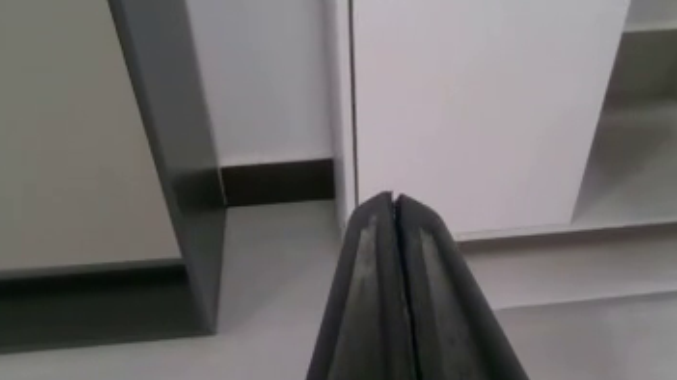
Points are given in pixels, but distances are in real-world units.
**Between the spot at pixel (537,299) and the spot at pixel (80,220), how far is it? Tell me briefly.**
That's roughly 505 millimetres.

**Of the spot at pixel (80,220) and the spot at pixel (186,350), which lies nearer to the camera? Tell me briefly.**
That's the spot at pixel (80,220).

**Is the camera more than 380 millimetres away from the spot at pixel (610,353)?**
yep

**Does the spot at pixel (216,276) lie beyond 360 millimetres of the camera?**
yep

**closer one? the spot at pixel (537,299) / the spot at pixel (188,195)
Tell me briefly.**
The closer one is the spot at pixel (188,195).

